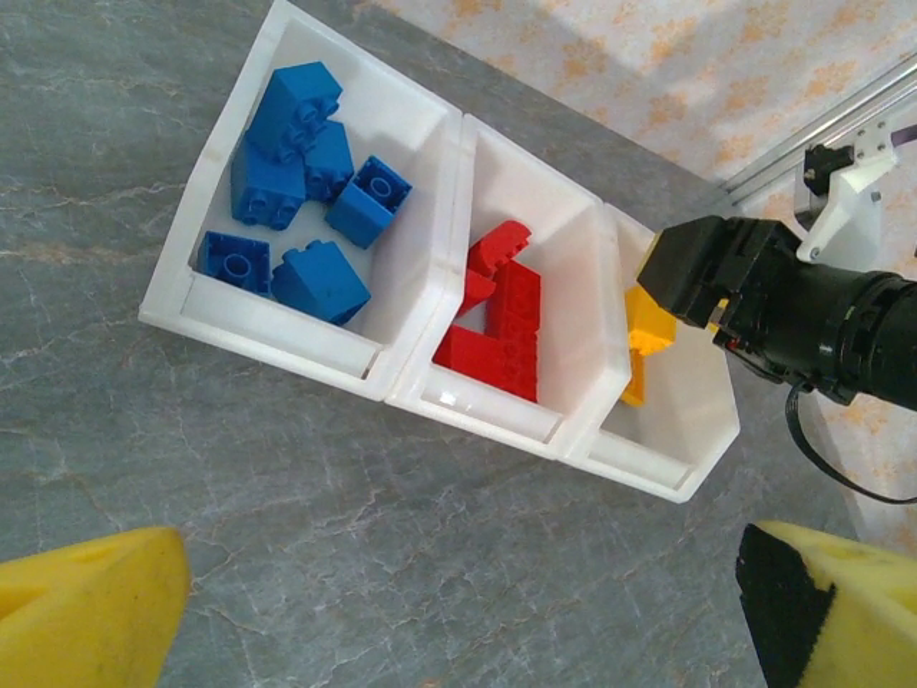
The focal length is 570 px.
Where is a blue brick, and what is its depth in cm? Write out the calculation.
Pixel: (367, 204)
Edges: (344, 236), (393, 172)
Apparent size = √((393 − 344)² + (236 − 172)²) = 81 px
True size ≈ 4.9 cm
Distance from the camera = focal length × true size / apparent size = 570 × 4.9 / 81 = 34.5 cm
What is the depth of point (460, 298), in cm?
27.9
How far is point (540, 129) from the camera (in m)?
0.553
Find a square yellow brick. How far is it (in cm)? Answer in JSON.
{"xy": [651, 326], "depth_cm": 41.0}
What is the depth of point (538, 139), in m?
0.542
